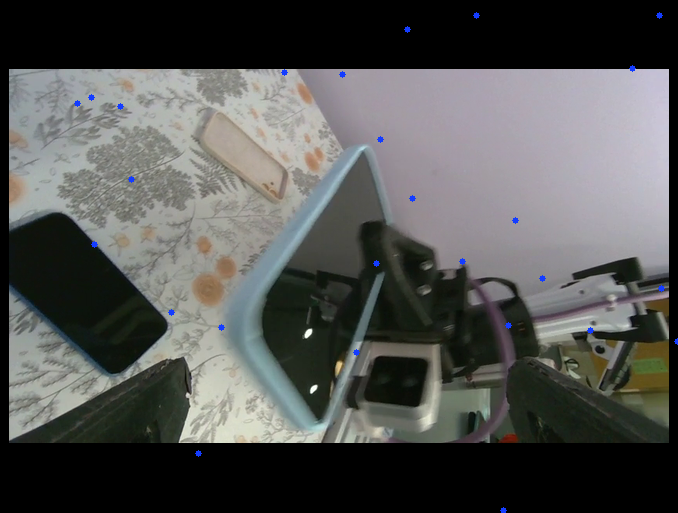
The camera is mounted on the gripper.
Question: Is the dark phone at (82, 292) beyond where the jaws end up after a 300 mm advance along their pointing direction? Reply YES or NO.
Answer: NO

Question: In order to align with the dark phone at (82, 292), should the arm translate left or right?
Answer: left

